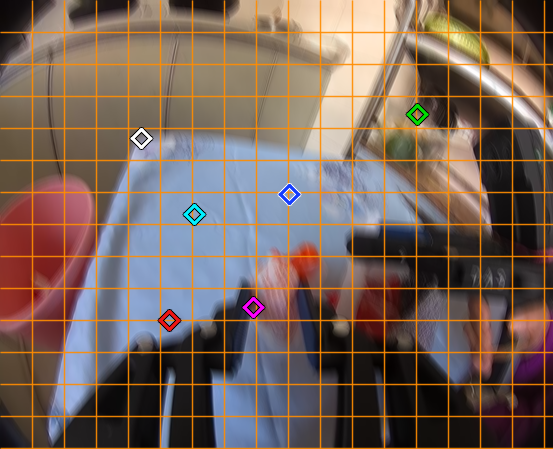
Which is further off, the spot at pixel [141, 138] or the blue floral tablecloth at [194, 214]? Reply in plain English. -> Depth comparison of the spot at pixel [141, 138] and the blue floral tablecloth at [194, 214]: the farther is the spot at pixel [141, 138].
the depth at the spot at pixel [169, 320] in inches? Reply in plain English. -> The depth at the spot at pixel [169, 320] is 5.4 inches.
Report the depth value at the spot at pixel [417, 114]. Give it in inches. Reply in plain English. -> The distance between the camera and the spot at pixel [417, 114] comes out to 15.2 inches.
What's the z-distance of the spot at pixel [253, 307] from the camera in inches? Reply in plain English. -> The depth at the spot at pixel [253, 307] is 5.0 inches.
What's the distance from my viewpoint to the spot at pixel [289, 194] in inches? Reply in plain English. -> The spot at pixel [289, 194] sits 11.8 inches from the camera.
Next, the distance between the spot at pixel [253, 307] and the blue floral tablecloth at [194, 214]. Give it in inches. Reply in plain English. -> Between the spot at pixel [253, 307] and the blue floral tablecloth at [194, 214], the distance is 5.5 inches.
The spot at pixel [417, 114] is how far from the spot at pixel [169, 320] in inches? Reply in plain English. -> The distance separating the spot at pixel [169, 320] and the spot at pixel [417, 114] is roughly 24.7 inches.
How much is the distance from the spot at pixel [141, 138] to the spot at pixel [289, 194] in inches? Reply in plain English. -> The distance of the spot at pixel [141, 138] from the spot at pixel [289, 194] is about 22.8 inches.
